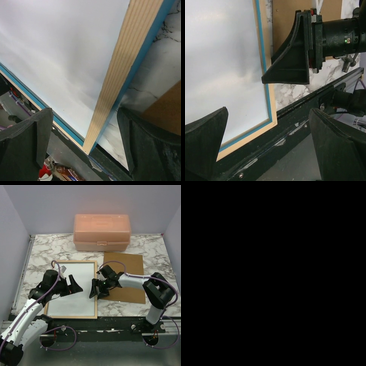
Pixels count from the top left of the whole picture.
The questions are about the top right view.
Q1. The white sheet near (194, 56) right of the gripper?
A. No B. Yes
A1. A. No

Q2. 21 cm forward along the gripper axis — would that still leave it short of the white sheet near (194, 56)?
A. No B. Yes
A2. A. No

